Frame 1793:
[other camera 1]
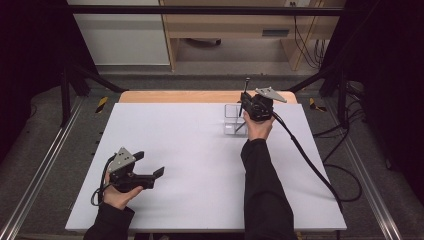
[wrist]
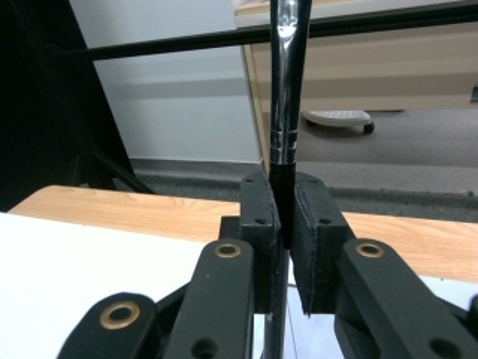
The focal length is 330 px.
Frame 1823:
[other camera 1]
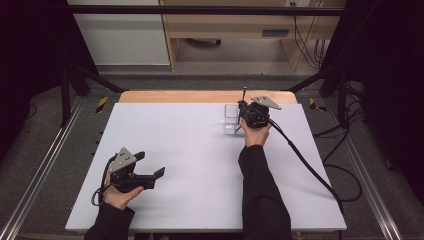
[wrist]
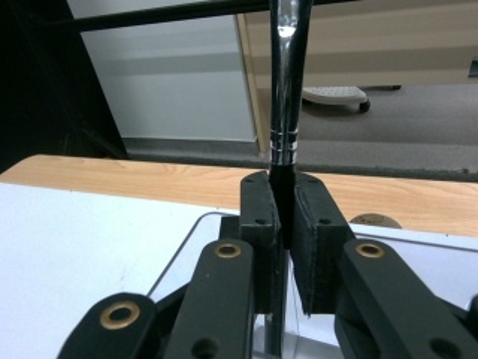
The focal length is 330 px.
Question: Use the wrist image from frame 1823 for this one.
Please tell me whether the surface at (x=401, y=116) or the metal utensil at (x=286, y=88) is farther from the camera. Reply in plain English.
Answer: Looking at the surface at (x=401, y=116) and the metal utensil at (x=286, y=88), the one further back is the surface at (x=401, y=116).

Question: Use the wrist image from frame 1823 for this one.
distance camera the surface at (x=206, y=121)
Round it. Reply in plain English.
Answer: The estimated depth of the surface at (x=206, y=121) from the camera is 1.5 meters.

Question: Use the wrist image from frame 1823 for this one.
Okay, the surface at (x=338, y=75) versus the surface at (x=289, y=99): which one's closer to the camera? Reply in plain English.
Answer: Of the surface at (x=338, y=75) and the surface at (x=289, y=99), the shallower in depth is the surface at (x=289, y=99).

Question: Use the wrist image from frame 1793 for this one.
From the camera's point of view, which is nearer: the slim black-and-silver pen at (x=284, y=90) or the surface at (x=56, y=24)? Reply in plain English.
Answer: Comparing how far the slim black-and-silver pen at (x=284, y=90) and the surface at (x=56, y=24) are from the camera, the nearer is the slim black-and-silver pen at (x=284, y=90).

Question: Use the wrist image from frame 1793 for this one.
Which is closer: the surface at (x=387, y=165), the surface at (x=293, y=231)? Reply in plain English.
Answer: Of the surface at (x=387, y=165) and the surface at (x=293, y=231), nearest the camera position is the surface at (x=293, y=231).

